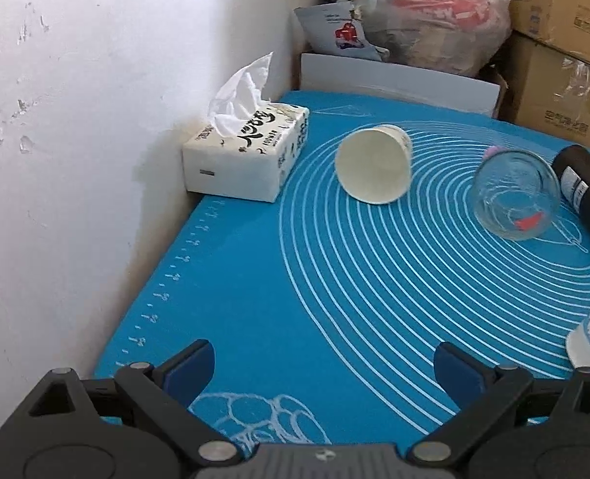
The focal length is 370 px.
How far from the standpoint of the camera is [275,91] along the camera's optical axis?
22.17 inches

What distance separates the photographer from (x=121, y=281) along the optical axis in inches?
9.82

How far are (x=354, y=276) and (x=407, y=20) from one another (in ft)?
1.840

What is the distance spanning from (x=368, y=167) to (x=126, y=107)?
20.3 centimetres

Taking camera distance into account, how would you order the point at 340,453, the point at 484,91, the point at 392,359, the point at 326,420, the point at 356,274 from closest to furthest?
the point at 340,453 → the point at 326,420 → the point at 392,359 → the point at 356,274 → the point at 484,91

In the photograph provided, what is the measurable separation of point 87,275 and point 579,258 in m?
0.415

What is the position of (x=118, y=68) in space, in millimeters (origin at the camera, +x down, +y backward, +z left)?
(-114, -203, 119)

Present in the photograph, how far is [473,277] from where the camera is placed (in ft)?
0.839

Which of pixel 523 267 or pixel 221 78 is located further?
pixel 221 78

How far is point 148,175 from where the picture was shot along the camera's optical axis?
26.8cm

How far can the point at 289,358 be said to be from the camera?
203 mm

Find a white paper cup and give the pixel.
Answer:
[375,165]

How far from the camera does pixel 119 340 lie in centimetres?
20.8

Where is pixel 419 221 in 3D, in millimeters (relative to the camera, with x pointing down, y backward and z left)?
(-17, -310, -110)

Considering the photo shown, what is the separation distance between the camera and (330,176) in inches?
14.46

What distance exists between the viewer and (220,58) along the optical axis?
13.58 inches

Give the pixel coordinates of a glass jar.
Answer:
(516,196)

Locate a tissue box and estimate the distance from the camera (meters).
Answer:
[248,155], 0.300 meters

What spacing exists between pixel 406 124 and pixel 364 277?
33.9 centimetres

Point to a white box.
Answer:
(399,82)

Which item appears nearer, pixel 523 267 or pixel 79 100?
pixel 79 100
